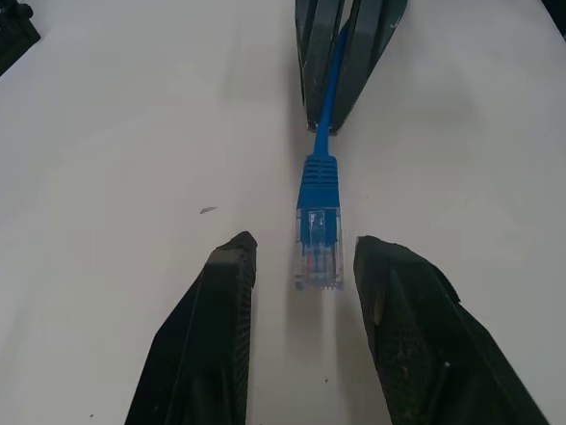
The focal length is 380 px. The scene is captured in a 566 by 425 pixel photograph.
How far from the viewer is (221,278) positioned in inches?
3.46

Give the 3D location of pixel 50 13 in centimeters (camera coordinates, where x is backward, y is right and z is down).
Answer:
(-29.8, -18.6, -15.9)

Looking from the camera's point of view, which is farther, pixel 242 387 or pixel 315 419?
pixel 315 419

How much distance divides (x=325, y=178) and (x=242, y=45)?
15.5 centimetres

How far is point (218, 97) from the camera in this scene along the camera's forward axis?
0.202 meters

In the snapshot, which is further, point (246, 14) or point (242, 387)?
point (246, 14)

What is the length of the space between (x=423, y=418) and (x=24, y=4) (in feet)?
1.100

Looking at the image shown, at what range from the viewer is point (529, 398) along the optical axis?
0.193 ft

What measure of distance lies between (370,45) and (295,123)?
77mm

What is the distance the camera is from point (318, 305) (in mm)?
130

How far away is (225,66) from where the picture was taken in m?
0.217

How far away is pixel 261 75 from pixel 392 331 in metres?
0.167

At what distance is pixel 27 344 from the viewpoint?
136 millimetres

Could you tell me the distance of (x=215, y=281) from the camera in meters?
0.085

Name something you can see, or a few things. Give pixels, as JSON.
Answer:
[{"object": "blue ethernet cable", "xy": [317, 205]}]

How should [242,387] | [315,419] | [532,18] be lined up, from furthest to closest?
[532,18]
[315,419]
[242,387]

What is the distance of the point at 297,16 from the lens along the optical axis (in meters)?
0.115

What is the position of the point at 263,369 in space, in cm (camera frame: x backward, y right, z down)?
(-12.0, -0.6, 5.0)
